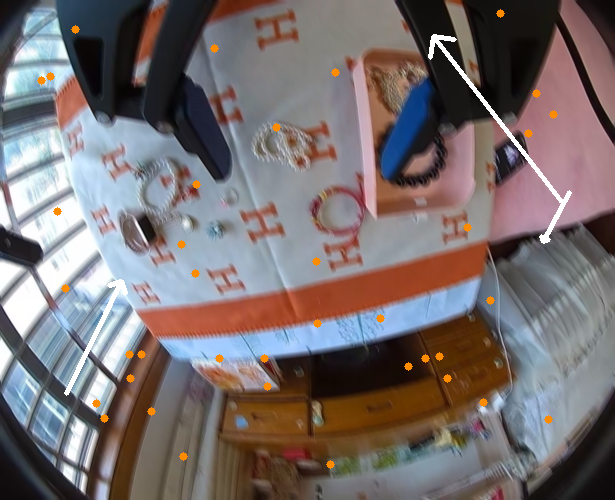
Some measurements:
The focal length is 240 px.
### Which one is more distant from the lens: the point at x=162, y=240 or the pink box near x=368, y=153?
The point at x=162, y=240.

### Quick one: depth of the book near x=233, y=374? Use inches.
Around 24.5 inches.

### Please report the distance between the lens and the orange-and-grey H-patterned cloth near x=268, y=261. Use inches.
Around 12.5 inches.

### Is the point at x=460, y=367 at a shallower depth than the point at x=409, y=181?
No.

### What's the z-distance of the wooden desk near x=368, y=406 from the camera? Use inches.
Around 26.3 inches.

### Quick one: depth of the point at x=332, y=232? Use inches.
Around 11.7 inches.

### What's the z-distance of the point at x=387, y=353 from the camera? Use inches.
Around 43.0 inches.

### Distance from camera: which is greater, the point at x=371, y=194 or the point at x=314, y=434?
The point at x=314, y=434.

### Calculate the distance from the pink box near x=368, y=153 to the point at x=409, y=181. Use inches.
Around 2.8 inches.

